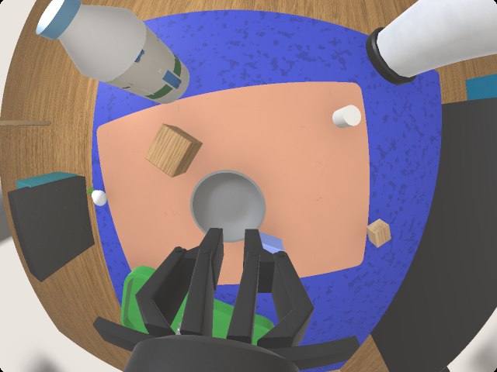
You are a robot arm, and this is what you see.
Query: Up or down, and how much, to bring the fingers in line with the cap in the wrist camera picture?
Result: 10.2 centimetres up
Query: How do I reposition the tool tip sideways and up or down so it's aimed at the bulb?
Result: 20.8 centimetres left, 0.6 centimetres up
Query: Tell me if the block at (172, 150) is further right than the fingers.
Result: no
Query: Relative to the fingertips, is the bottle or the bowl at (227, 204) nearer?
Result: the bowl
